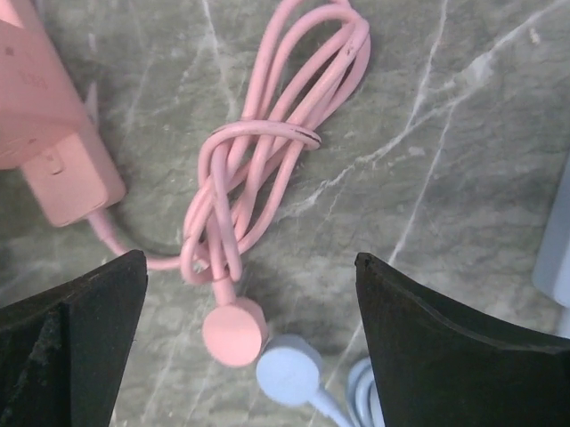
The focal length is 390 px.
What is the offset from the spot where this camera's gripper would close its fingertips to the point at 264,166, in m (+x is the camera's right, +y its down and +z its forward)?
(0.002, -0.043, 0.058)

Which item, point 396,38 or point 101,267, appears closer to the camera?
point 101,267

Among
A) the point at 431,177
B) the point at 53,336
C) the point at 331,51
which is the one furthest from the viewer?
the point at 431,177

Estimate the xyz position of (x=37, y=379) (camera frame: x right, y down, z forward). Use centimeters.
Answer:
(-5.1, 3.4, 7.6)

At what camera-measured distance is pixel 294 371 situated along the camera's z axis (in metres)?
0.21

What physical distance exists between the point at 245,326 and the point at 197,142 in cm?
11.4

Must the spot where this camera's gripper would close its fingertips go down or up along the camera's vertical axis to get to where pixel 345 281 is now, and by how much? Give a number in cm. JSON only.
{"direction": "down", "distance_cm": 2.4}

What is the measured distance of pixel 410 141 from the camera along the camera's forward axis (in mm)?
227

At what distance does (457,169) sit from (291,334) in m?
0.14

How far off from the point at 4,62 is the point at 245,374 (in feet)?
0.73

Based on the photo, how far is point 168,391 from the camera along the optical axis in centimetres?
26.4

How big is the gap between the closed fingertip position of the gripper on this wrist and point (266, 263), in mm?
97

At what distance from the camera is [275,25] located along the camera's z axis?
0.20 meters

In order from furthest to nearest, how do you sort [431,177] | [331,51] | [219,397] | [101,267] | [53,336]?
[219,397]
[431,177]
[331,51]
[101,267]
[53,336]

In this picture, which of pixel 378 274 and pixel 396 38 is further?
pixel 396 38

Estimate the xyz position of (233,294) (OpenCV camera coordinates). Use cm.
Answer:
(-2.9, 4.6, 22.0)

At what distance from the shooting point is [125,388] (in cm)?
26.7

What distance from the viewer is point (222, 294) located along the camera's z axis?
217 mm

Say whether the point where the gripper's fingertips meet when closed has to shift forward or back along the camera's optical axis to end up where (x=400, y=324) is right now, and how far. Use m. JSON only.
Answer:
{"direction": "back", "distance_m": 0.047}

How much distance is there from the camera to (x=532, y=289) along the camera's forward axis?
0.23m

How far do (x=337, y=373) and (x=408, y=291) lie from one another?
168mm

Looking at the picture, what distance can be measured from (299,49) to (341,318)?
6.51 inches

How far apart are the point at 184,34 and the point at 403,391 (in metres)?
0.22

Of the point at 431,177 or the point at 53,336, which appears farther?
the point at 431,177

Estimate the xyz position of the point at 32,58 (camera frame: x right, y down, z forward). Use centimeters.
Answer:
(-13.4, -8.3, 19.6)

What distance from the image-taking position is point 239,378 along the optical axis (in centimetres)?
25.7

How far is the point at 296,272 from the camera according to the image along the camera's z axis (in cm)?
24.4
